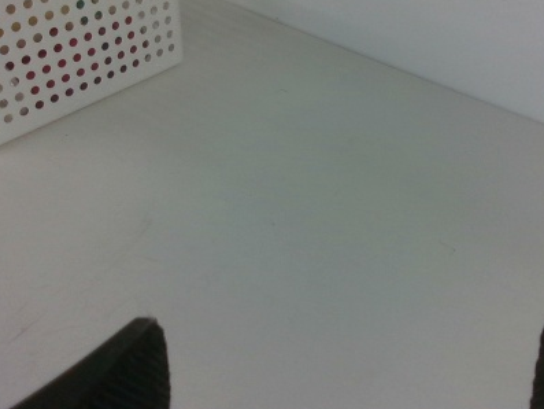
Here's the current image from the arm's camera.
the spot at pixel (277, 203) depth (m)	0.540
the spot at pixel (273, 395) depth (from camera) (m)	0.406
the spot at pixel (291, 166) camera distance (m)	0.577
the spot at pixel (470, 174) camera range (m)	0.562
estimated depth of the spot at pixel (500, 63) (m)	0.620
